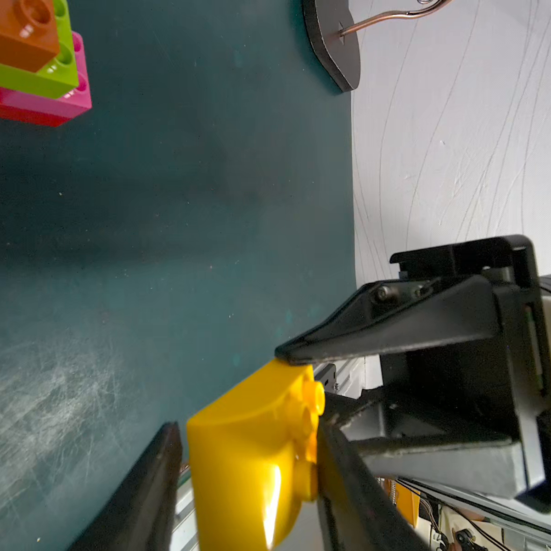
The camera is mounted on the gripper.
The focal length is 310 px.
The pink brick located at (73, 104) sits 15.7 cm from the gripper's fingertips.
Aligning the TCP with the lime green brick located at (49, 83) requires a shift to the left.
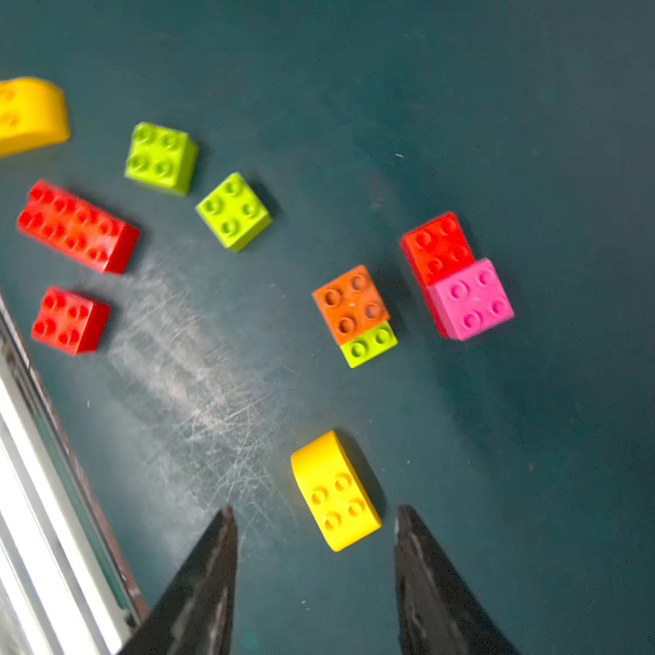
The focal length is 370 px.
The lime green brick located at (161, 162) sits 21.8 cm from the gripper's fingertips.
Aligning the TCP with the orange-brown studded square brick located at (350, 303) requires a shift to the right.
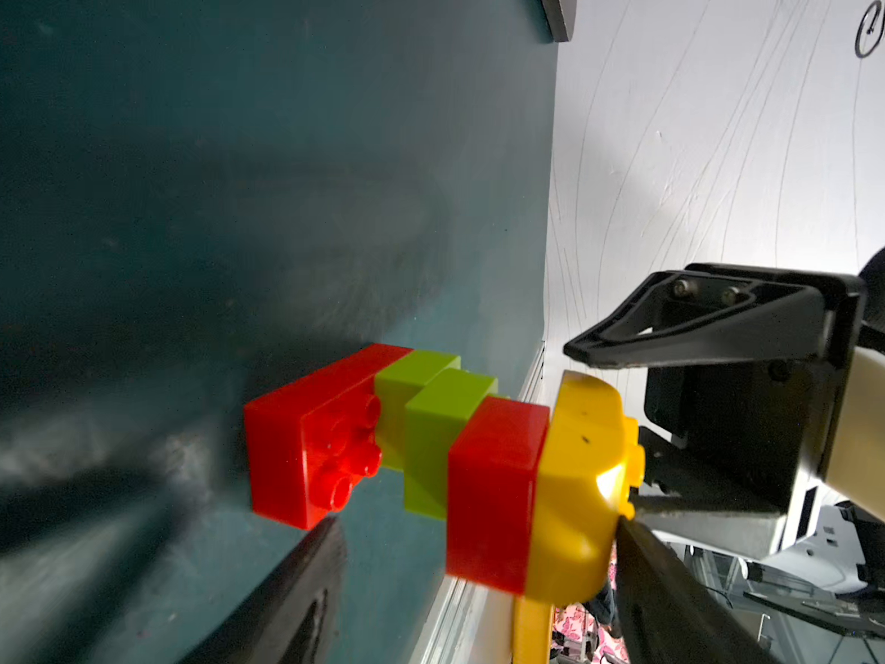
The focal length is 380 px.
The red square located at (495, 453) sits 3.0 cm from the gripper's fingertips.
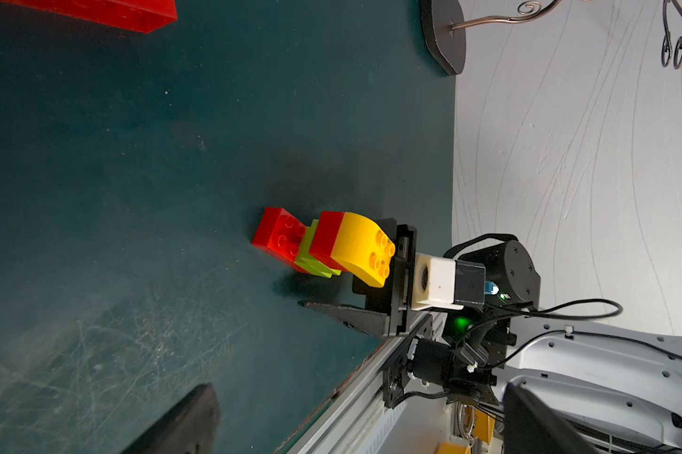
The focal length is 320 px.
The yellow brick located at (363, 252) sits 12.8 cm from the gripper's fingertips.
